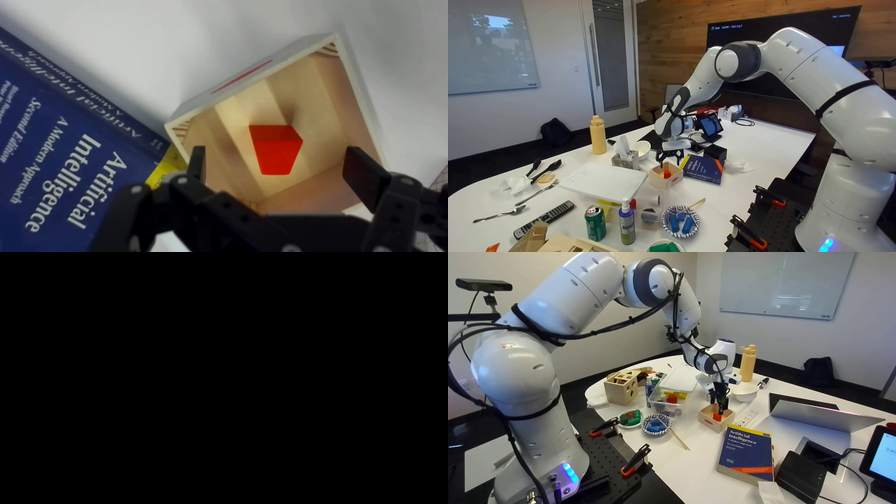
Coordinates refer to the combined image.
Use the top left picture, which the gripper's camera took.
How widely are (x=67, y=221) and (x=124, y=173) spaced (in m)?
0.067

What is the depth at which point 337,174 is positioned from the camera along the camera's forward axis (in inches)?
9.77

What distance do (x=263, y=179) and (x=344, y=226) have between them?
0.174m

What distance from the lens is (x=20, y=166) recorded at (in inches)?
7.99

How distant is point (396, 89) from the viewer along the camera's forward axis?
0.779 ft

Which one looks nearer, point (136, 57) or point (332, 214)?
point (332, 214)

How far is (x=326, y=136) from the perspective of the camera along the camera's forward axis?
0.250m

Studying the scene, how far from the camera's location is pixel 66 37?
0.726ft

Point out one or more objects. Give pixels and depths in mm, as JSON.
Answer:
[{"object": "red-orange block", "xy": [276, 154], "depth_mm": 220}, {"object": "small open wooden box", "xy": [308, 87], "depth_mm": 235}]

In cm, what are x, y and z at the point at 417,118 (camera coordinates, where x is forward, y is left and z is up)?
(24.6, -18.3, 0.9)

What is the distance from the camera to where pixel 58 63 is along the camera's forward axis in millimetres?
228

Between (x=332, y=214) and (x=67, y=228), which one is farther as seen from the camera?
(x=67, y=228)

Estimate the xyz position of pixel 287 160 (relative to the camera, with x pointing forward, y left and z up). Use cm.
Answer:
(22.2, -5.2, -2.9)

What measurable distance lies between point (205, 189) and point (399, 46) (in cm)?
22.1

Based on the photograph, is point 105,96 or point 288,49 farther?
point 105,96

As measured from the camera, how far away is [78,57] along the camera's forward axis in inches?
8.91

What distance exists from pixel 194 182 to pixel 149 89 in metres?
0.146

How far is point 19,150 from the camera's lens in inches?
7.85
